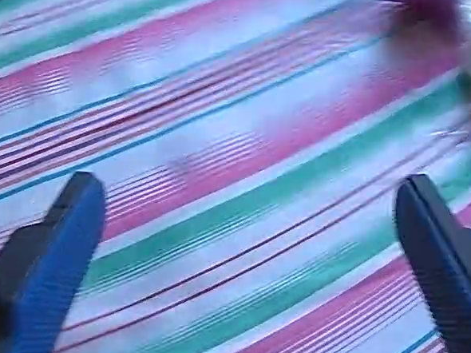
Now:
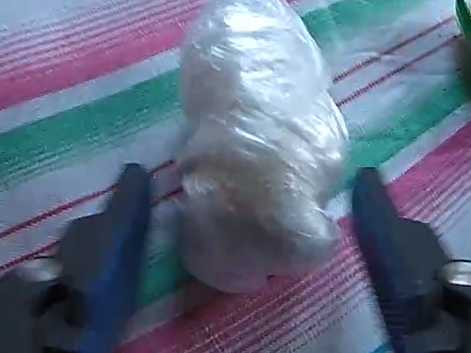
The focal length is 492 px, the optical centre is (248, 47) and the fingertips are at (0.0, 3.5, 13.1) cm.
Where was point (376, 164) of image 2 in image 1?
[446, 203]
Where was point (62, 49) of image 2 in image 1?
[255, 147]
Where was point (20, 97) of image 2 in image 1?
[231, 180]
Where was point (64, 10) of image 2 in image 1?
[252, 122]
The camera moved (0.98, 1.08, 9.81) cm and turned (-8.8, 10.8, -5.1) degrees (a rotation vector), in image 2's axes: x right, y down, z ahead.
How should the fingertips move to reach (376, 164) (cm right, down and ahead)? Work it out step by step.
Match in image 1: (446, 203)
Lens distortion: too large to triangulate
Depth ≈ 14.8 cm
Right of the camera ≈ 4.0 cm
Down from the camera ≈ 3.7 cm
Offset = (right, down, depth) − fingertips = (4.0, 3.7, 14.8) − (0.0, 3.5, 13.1) = (4.0, 0.2, 1.7) cm
Would closing now pinch that exact spot? no
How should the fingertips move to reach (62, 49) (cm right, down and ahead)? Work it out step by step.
Match in image 1: (255, 147)
Lens distortion: too large to triangulate
Depth ≈ 13.9 cm
Right of the camera ≈ -5.5 cm
Down from the camera ≈ 0.1 cm
Offset = (right, down, depth) − fingertips = (-5.5, 0.1, 13.9) − (0.0, 3.5, 13.1) = (-5.5, -3.4, 0.8) cm
Would closing now pinch that exact spot? no
